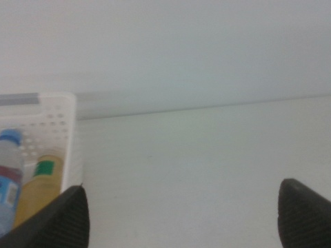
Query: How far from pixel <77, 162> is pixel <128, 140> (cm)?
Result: Straight line: 14.3 cm.
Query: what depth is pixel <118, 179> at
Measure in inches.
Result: That's 21.4 in.
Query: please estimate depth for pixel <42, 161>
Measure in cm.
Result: Pixel <42, 161> sits about 50.8 cm away.
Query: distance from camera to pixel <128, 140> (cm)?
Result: Its depth is about 60.4 cm.
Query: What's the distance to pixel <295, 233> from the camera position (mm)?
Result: The depth is 104 mm.
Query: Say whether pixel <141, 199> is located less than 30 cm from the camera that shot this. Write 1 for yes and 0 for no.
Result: 0
